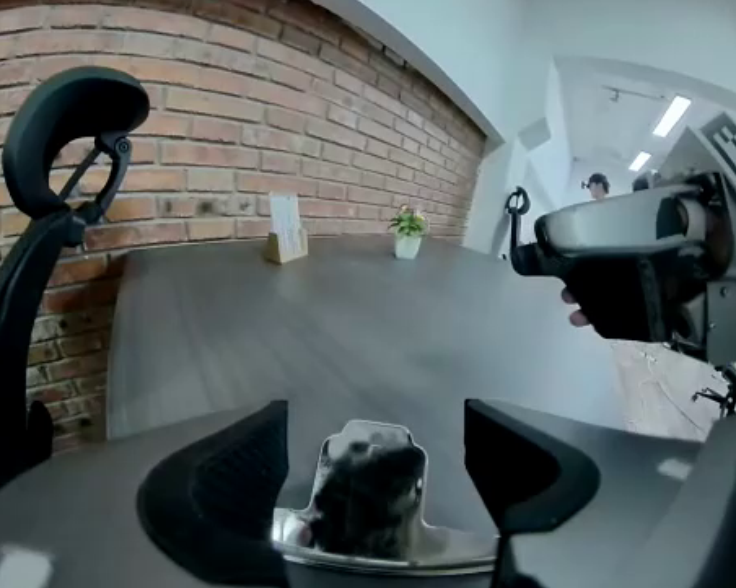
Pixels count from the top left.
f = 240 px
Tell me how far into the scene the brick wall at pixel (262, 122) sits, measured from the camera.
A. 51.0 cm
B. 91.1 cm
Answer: A
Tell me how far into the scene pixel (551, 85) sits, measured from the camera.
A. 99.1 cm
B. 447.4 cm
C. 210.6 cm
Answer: A
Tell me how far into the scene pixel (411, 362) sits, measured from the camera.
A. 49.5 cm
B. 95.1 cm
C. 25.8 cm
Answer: C
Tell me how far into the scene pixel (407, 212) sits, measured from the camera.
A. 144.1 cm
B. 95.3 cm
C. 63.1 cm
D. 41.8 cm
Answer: C
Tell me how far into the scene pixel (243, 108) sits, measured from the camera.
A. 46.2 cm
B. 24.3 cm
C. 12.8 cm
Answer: A
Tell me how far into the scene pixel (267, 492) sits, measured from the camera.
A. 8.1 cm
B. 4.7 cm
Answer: A
